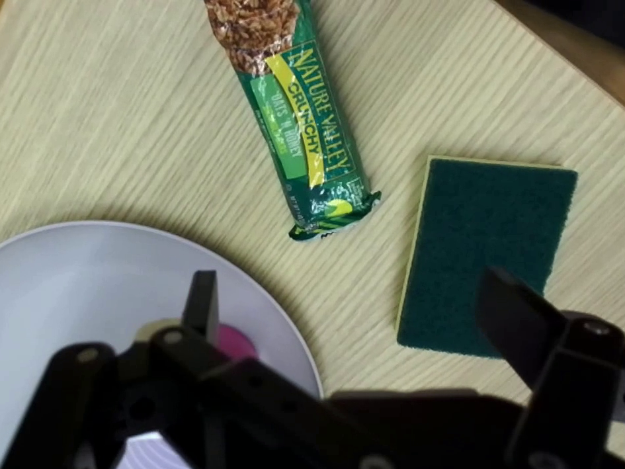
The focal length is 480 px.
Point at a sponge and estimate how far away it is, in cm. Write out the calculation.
Location: (485, 239)
Edges: (413, 243), (552, 270)
Span in the image = √((552 - 413)² + (270 - 243)²) = 142 px
True span ≈ 7.2 cm
Distance from the camera = focal length · true span / span in the image = 480 · 7.2 / 142 = 24.3 cm
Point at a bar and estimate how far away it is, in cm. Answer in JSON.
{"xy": [301, 126], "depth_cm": 23.7}
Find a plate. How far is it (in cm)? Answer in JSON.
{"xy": [48, 285], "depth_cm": 30.9}
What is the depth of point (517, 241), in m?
0.251
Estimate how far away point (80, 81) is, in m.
0.271
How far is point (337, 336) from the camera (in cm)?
30.3
